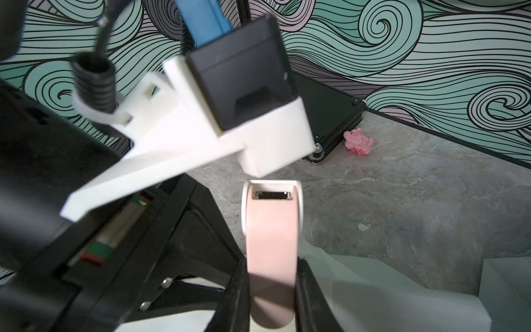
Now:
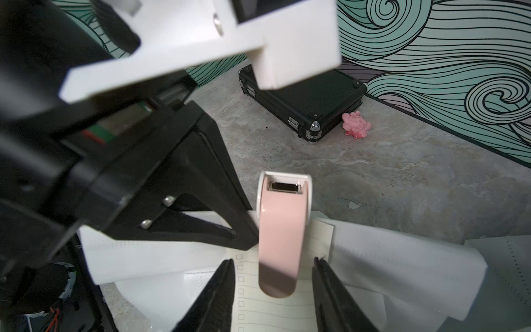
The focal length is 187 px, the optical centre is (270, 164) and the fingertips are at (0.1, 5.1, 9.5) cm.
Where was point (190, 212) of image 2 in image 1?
[188, 279]
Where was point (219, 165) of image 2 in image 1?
[213, 234]
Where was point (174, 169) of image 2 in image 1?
[170, 257]
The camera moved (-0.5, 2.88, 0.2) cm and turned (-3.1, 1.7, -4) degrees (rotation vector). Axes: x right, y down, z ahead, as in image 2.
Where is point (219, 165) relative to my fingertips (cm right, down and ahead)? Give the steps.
In image 1: (213, 234)
Lens distortion: small
Corrected for the turn = (213, 234) rotated by (3.1, -1.7, 4) degrees = (204, 219)
Disparity in y = 219 - 165 = 54 px
Pixels from centre = 219 - 164 = 55 px
Depth = (focal length * move down - pixels from centre * move ahead) / disparity = (187 * 2.88 - 55 * 0.2) / 54 = (538.56 - 11) / 54 = 527.56 / 54 = 9.8 cm
Right of the camera = (x - centre x) * depth / focal length = (219 - 270) * 9.8 / 187 = -2.7 cm
Down from the camera = (y - centre y) * depth / focal length = (165 - 164) * 9.8 / 187 = 0.1 cm
Offset = (right, down, depth) - fingertips = (-2.7, 0.1, 9.8) - (0.1, 5.1, 9.5) = (-2.8, -5.0, 0.3) cm
Is that point where the fingertips would close? no
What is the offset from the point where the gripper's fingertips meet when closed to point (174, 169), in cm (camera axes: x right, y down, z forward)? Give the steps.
In image 1: (170, 257)
Lens distortion: small
Corrected for the turn = (170, 257) rotated by (3.1, -1.7, 4) degrees = (159, 239)
Disparity in y = 239 - 169 = 70 px
Pixels from centre = 239 - 164 = 75 px
Depth = (focal length * move down - pixels from centre * move ahead) / disparity = (187 * 2.88 - 75 * 0.2) / 70 = (538.56 - 15) / 70 = 523.56 / 70 = 7.5 cm
Right of the camera = (x - centre x) * depth / focal length = (174 - 270) * 7.5 / 187 = -3.9 cm
Down from the camera = (y - centre y) * depth / focal length = (169 - 164) * 7.5 / 187 = 0.2 cm
Offset = (right, down, depth) - fingertips = (-3.9, 0.2, 7.5) - (0.1, 5.1, 9.5) = (-4.0, -4.9, -2.0) cm
Is that point where the fingertips would close? no
